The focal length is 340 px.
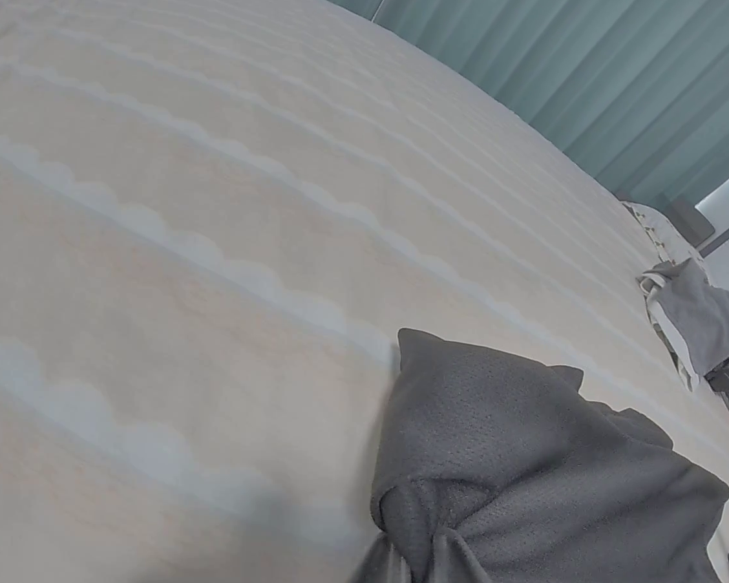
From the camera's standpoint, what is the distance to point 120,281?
0.372 ft

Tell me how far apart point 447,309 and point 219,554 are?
0.497 feet

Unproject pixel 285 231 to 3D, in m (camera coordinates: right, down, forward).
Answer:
(-0.038, -0.029, 0.165)

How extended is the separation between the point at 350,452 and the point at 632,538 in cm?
16.0

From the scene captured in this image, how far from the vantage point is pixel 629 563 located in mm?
100

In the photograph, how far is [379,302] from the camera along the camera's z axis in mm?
161

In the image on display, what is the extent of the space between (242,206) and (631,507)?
0.835 feet

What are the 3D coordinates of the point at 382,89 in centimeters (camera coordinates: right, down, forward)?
(1.6, -25.3, 40.0)

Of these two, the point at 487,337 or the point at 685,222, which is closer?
the point at 487,337

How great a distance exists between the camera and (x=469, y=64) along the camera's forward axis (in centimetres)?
126.6

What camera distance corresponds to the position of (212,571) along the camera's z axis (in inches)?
2.66

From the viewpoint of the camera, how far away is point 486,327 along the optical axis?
185mm

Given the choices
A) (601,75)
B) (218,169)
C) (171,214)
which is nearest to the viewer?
(171,214)

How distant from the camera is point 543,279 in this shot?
0.265 m

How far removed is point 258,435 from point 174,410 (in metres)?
0.027

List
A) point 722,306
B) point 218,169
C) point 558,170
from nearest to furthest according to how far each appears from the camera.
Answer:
point 218,169
point 722,306
point 558,170

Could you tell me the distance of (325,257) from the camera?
0.541 ft

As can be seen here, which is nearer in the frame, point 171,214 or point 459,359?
point 459,359

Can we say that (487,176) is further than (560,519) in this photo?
Yes

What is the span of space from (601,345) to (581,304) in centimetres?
4.6

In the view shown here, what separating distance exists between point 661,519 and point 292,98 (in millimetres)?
405

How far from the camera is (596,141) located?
128.0 cm

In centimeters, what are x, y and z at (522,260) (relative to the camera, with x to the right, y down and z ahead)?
(13.2, -3.0, 26.7)
